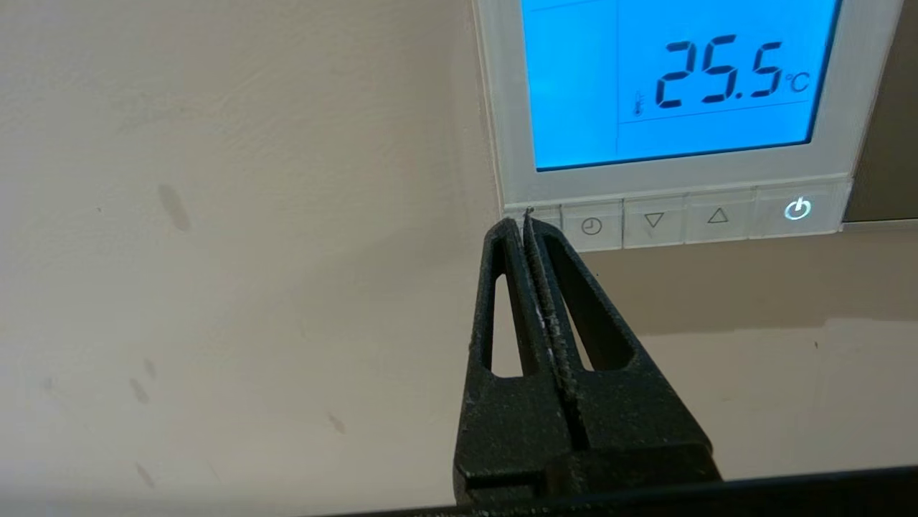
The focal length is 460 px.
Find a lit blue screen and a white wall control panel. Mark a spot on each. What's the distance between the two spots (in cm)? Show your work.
Lit blue screen: pixel (675, 80), depth ≈ 9.9 cm
White wall control panel: pixel (503, 108), depth ≈ 10.7 cm
Offset across the image ≈ 3.7 cm
Depth offset = 10.7 - 9.9 = 0.8 cm
Straight-line distance = sqrt(offset across the image^2 + depth offset^2) = sqrt(3.7^2 + 0.8^2) = 3.8 cm
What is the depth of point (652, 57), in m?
0.098
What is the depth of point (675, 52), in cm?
9.7
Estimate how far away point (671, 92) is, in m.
0.101
